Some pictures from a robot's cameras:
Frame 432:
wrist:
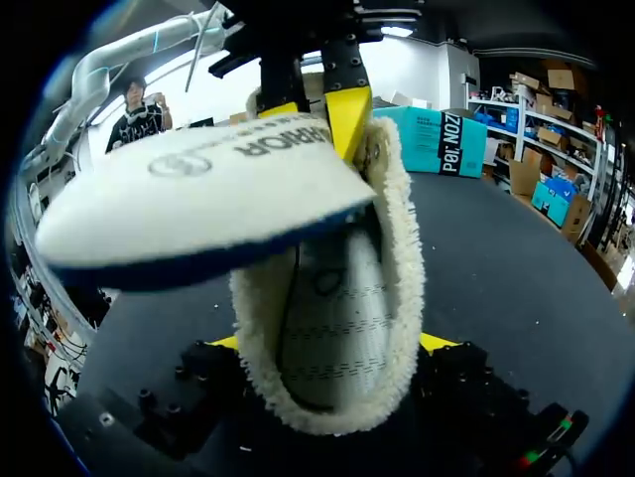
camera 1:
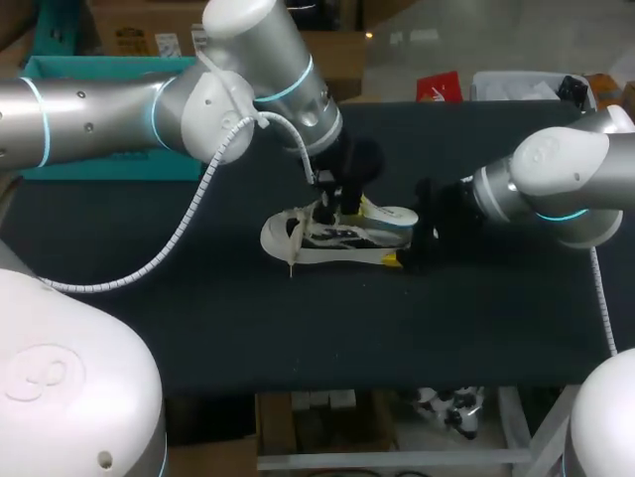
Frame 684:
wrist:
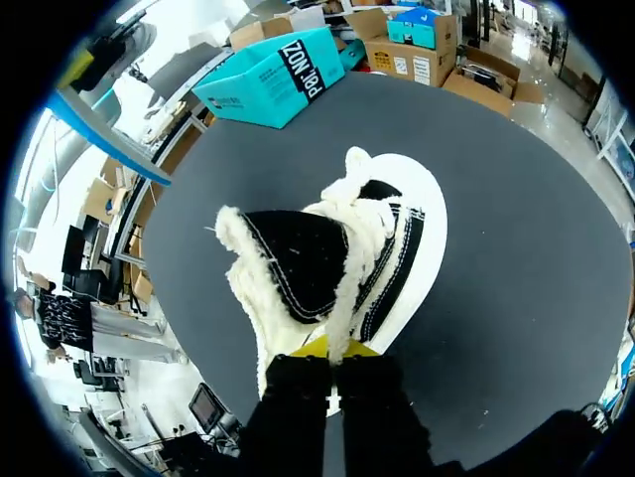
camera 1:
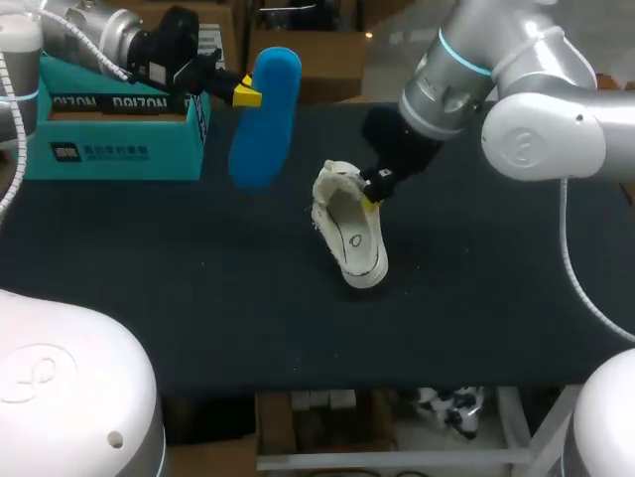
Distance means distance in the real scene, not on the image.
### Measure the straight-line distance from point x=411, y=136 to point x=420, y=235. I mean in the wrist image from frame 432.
0.273 metres

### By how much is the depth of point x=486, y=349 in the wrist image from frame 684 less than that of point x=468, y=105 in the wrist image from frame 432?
2.139 metres

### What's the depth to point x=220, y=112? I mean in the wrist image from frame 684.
0.420 metres

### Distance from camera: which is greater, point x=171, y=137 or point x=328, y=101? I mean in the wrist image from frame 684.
Point x=171, y=137

